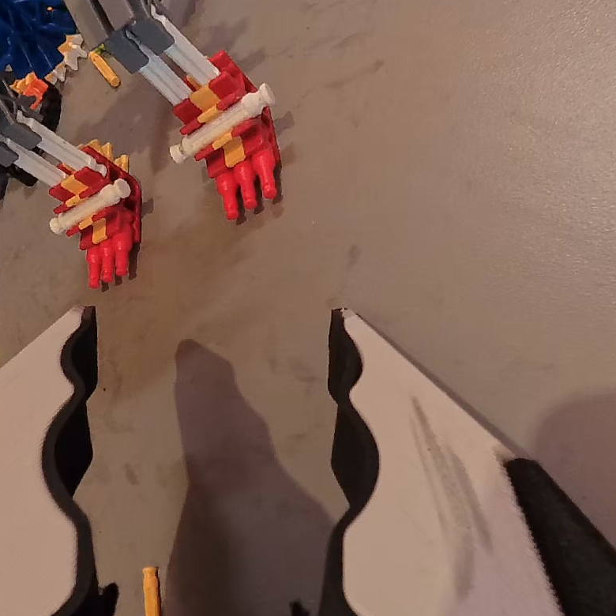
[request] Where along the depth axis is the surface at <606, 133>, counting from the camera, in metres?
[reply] It's 0.145 m away.
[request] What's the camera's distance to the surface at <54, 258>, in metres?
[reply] Somewhere near 0.231 m.
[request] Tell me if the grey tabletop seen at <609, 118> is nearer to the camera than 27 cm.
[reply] Yes.
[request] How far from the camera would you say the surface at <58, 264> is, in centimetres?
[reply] It's roughly 22.8 cm from the lens.
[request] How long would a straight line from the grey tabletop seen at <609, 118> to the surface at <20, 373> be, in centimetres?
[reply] Estimated: 12.7 cm.
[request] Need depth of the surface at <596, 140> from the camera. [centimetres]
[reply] That's 14.6 cm.
